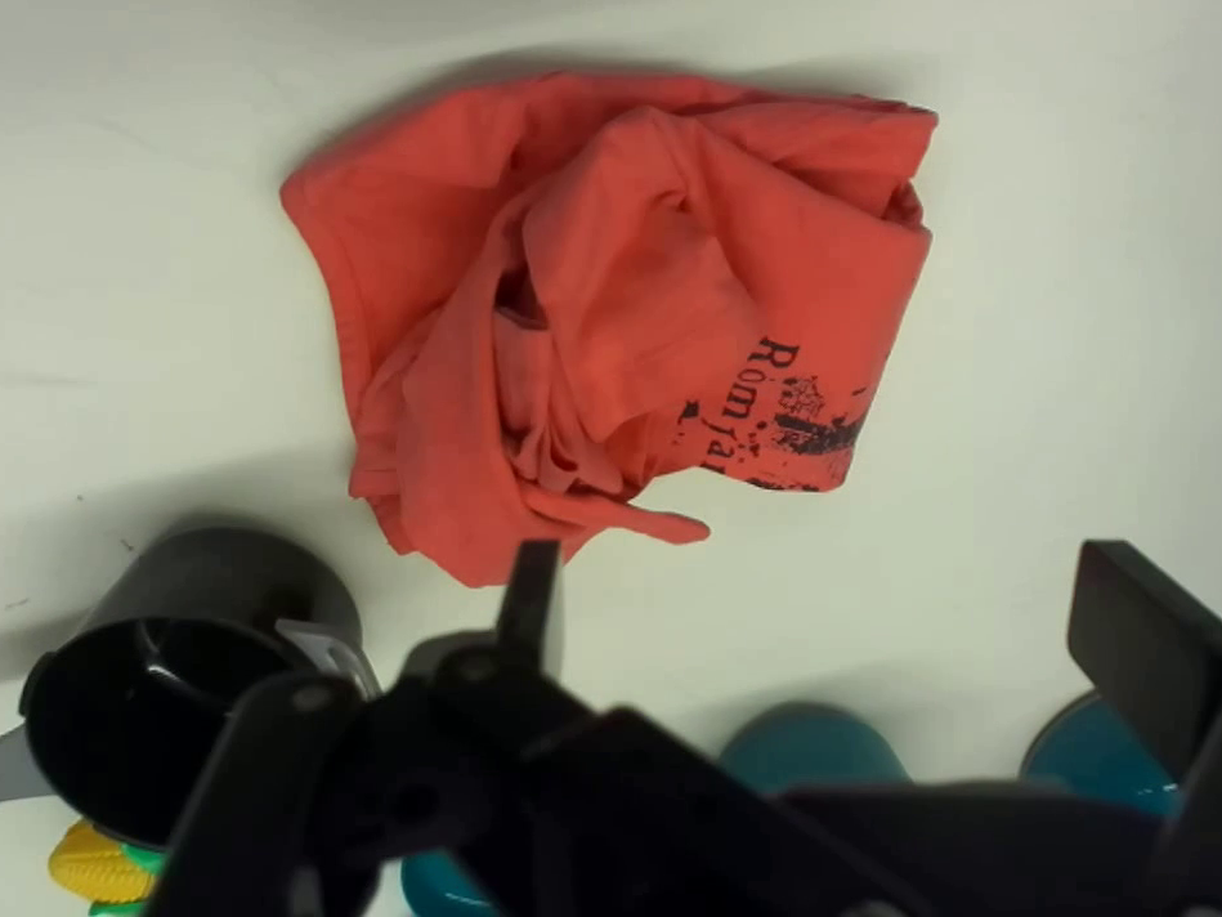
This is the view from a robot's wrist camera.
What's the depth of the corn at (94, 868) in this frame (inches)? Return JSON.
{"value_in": 16.4}

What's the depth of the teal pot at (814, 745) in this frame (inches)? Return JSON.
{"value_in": 18.7}

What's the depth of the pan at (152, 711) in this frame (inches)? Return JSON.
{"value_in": 16.3}

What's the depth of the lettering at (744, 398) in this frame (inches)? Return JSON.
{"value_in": 15.8}

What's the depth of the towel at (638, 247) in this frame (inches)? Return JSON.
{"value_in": 13.0}

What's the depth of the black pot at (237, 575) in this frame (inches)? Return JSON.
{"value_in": 14.7}

